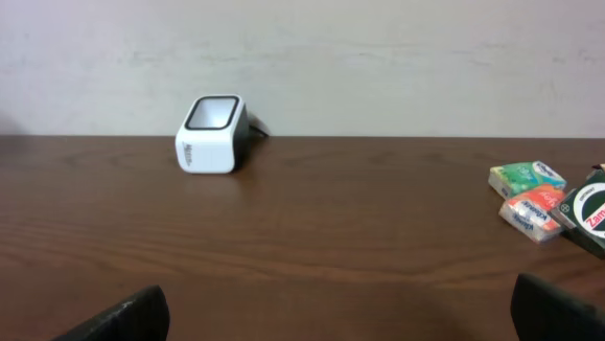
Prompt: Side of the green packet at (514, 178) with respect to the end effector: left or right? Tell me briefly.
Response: Right, that's it.

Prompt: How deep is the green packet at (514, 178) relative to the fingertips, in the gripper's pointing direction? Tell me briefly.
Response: Close to 31.8 cm.

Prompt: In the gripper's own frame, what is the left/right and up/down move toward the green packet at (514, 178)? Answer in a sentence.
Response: It's 22.7 cm to the right and 9.4 cm down in the gripper's frame.

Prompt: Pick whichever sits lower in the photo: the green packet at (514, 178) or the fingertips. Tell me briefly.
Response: In the photo, the fingertips appear lower than the green packet at (514, 178).

